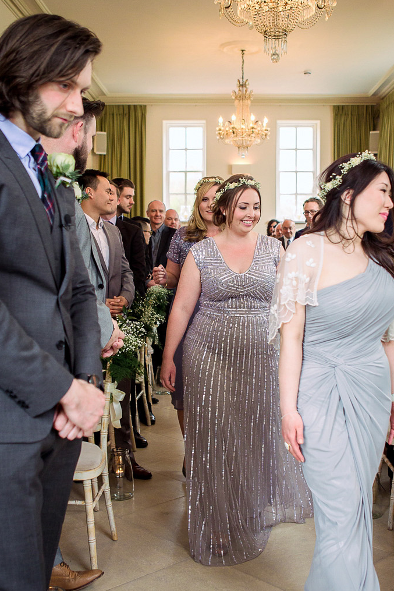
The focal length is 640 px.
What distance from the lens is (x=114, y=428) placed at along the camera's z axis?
4575 mm

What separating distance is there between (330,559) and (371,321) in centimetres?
86

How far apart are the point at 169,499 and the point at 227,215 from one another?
187 cm

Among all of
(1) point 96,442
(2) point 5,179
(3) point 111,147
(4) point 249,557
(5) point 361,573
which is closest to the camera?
(2) point 5,179

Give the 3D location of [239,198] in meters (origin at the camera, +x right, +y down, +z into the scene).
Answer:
(0.23, -0.51, 3.41)

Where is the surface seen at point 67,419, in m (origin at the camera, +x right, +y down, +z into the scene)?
(-0.31, 0.30, 1.52)

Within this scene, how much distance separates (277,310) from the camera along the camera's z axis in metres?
2.40

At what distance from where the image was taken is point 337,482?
2.22 metres

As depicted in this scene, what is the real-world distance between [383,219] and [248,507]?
1.78 metres

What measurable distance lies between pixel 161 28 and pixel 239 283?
6.89m

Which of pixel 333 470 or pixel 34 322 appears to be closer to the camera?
pixel 34 322

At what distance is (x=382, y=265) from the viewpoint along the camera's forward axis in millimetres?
2431

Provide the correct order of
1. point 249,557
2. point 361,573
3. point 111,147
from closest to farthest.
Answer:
point 361,573 → point 249,557 → point 111,147

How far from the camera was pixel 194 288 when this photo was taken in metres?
3.50

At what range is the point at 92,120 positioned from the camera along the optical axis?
2.85 m

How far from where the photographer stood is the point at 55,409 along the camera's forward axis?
1506mm

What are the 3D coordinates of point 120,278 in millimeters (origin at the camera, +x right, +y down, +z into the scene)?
(-538, -121, 4521)

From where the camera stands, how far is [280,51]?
926 centimetres

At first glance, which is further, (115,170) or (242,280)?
(115,170)

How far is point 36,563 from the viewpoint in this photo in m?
1.49

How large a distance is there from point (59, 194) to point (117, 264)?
2.69 meters

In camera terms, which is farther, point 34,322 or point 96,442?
point 96,442

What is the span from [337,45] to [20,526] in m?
9.65
